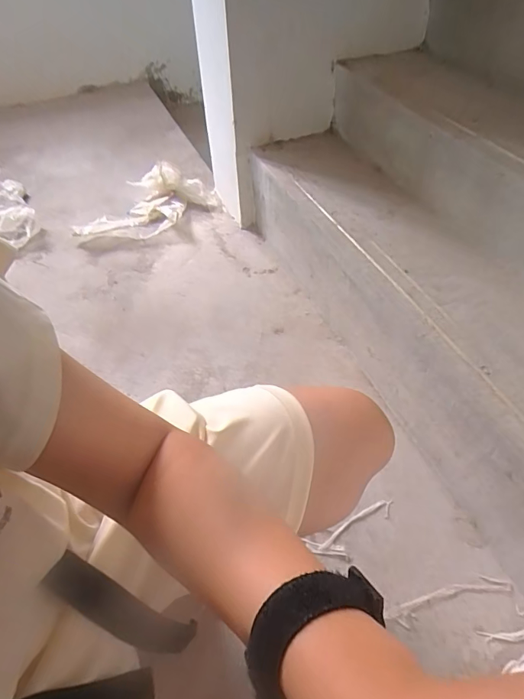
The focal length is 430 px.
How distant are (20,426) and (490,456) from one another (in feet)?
2.044

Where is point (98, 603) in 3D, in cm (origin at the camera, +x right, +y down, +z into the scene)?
(-13.6, 21.0, 35.5)

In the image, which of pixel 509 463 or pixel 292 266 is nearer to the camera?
pixel 509 463

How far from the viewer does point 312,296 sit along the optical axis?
42.33 inches

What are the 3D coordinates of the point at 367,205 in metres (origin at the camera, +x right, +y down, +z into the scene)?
(0.231, -0.314, 0.934)

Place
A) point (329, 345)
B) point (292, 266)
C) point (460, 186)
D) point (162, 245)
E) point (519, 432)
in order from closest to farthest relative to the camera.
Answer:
1. point (519, 432)
2. point (460, 186)
3. point (329, 345)
4. point (292, 266)
5. point (162, 245)

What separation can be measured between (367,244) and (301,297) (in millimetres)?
276

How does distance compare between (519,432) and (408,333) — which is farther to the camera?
(408,333)

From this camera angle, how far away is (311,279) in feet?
3.491

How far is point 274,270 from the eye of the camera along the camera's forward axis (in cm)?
119.8

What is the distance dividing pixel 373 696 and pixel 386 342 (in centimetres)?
71.3

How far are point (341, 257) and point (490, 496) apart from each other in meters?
0.500

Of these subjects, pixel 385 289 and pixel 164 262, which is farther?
pixel 164 262

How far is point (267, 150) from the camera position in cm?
114.5

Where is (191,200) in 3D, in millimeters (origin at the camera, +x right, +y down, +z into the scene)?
(-235, -494, 1424)

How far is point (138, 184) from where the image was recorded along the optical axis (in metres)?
1.407

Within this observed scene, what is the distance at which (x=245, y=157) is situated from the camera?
116.8cm

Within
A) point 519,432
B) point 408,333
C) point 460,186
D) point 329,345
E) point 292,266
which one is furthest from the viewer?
point 292,266

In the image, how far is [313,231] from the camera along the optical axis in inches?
38.02

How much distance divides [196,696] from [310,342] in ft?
2.213

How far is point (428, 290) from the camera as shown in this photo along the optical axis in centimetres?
76.2

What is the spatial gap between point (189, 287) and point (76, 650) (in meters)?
0.919

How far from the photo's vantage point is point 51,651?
33.2 cm
